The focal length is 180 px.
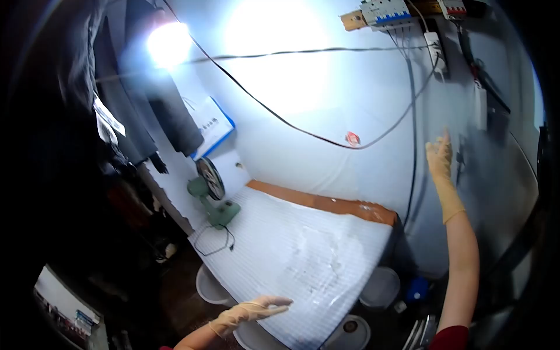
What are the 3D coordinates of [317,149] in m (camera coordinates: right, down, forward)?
(0.201, -0.093, 0.901)

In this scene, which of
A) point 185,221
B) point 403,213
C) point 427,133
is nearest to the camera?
point 427,133

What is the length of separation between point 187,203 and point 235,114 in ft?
2.469

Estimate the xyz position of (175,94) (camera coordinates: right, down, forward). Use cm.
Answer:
(-42.8, -30.4, 61.8)

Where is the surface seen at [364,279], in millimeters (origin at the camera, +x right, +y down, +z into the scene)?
(350, 456, 568)

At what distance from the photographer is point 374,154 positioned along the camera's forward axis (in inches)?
25.70

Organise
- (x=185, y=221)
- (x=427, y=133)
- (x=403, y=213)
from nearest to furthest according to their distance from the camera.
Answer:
(x=427, y=133) < (x=403, y=213) < (x=185, y=221)

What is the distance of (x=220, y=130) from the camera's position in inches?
47.71

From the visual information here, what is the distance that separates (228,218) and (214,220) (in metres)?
0.117

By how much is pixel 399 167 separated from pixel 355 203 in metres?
0.402

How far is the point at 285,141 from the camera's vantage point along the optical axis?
41.80 inches

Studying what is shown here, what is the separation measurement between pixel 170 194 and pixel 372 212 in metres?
1.344

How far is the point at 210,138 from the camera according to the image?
1251 mm

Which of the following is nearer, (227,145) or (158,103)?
(158,103)

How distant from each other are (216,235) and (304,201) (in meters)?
0.670

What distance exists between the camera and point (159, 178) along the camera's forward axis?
43.30 inches

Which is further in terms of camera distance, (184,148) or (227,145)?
(227,145)

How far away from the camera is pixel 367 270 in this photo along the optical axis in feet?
1.935

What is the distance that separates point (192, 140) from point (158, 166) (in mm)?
301

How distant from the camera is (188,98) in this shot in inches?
45.18

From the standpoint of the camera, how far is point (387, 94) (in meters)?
0.459

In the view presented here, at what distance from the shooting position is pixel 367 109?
0.561 meters

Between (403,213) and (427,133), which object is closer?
(427,133)
